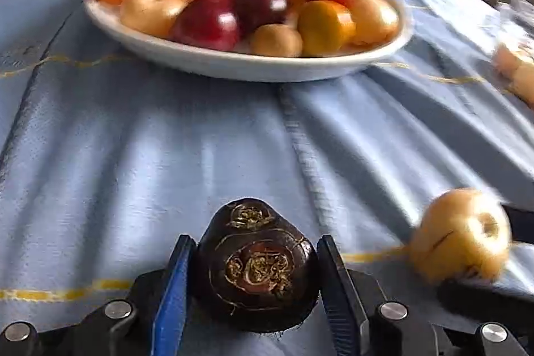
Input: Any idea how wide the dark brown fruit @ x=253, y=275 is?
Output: 43 mm.
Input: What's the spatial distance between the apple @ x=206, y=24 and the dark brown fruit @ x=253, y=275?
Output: 135 mm.
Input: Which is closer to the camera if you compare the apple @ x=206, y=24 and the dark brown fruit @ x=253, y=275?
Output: The dark brown fruit.
